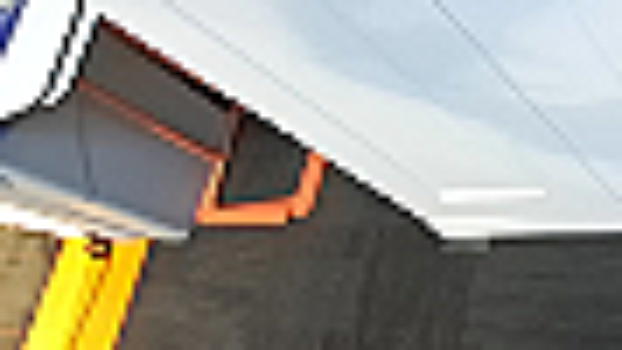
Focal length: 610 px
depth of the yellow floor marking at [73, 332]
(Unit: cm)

About 205.2 centimeters.

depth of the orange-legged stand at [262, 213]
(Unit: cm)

About 161.1 centimeters.

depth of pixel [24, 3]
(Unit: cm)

About 161.1 centimeters.

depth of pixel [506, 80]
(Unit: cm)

About 66.1 centimeters.

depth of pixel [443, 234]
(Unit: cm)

About 121.8 centimeters.

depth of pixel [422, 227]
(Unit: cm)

About 126.6 centimeters.

